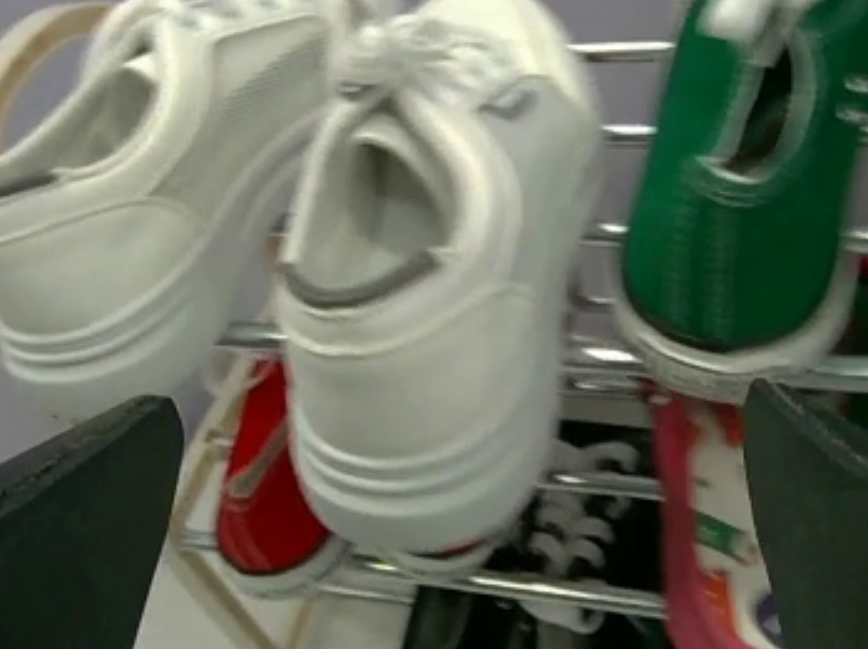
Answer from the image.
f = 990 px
Which direction and how far sideways to align the fingertips with the red shoe @ (279, 550)? left: 8.4 centimetres
how far left or right do the fingers have to go to be in line with the green sneaker @ (739, 274) right: 6.6 centimetres
How far must the fingertips go to be at the white sneaker @ (451, 177)? roughly 13.2 centimetres
How far must the end effector move forward until its tips are level with the red shoe @ (279, 550)? roughly 9.8 centimetres
